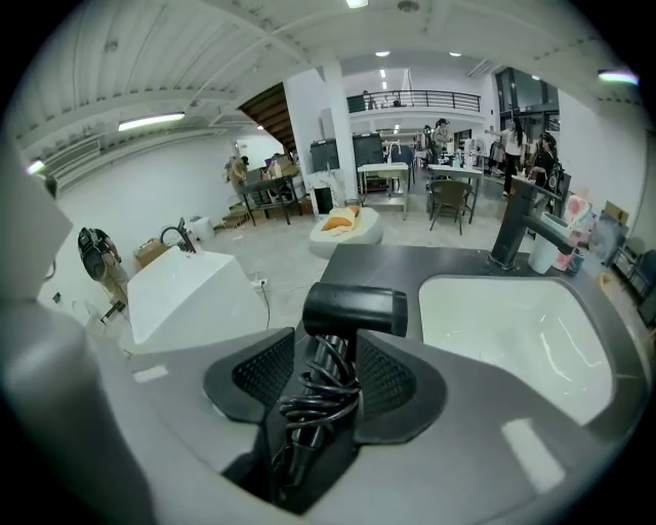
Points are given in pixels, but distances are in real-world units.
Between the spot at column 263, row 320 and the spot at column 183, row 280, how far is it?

approx. 0.68 m

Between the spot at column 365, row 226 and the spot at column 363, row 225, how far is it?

approx. 0.03 m

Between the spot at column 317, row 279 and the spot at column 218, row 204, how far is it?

approx. 4.42 m

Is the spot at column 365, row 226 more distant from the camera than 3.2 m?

no

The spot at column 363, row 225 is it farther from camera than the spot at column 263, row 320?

yes

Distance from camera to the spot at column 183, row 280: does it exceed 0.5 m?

yes

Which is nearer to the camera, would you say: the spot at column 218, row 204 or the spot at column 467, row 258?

the spot at column 467, row 258

